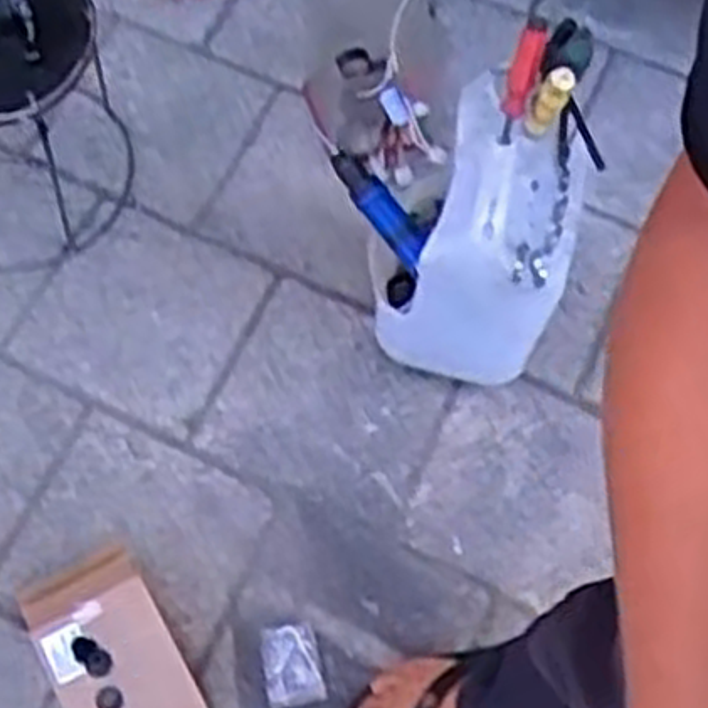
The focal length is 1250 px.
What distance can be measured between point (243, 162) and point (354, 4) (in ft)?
0.817

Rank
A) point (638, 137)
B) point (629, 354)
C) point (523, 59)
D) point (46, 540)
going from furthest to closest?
point (638, 137)
point (46, 540)
point (523, 59)
point (629, 354)

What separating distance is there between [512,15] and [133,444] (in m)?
0.783

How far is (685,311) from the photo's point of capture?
0.389 meters

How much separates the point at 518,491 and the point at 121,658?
46.0 cm

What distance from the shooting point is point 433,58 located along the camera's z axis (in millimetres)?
1462

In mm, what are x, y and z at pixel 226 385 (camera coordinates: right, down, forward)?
(-145, 36, 1419)

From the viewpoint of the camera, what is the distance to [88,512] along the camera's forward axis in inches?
53.06

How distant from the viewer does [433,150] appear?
1.402 meters

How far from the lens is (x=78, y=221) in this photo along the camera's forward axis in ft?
4.828

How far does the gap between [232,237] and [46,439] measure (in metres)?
0.331

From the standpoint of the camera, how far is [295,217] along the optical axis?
1516 mm

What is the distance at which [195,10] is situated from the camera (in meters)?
1.555

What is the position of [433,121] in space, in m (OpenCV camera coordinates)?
(0.097, -0.286, 1.527)

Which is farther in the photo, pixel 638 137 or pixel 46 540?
pixel 638 137

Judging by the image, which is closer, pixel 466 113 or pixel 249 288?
pixel 466 113

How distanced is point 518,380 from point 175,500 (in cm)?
40.7

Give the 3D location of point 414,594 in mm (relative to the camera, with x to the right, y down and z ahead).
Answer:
(63, 252, 1351)

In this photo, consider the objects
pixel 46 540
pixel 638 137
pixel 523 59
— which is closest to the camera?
pixel 523 59

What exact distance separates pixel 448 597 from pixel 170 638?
0.976 feet

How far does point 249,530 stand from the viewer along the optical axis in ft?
4.462

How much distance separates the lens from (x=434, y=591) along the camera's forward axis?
135.5 cm

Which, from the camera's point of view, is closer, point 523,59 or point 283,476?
point 523,59
